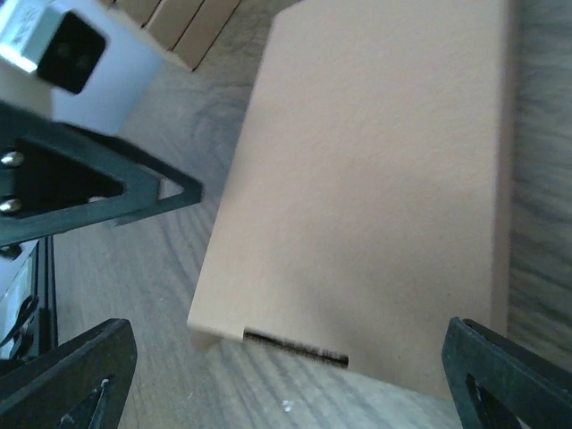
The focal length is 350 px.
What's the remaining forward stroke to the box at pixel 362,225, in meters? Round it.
Around 0.05 meters to go.
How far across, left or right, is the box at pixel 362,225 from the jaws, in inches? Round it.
Just about 1 inch to the right.
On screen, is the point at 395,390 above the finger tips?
No.
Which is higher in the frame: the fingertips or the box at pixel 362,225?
The box at pixel 362,225 is higher in the frame.
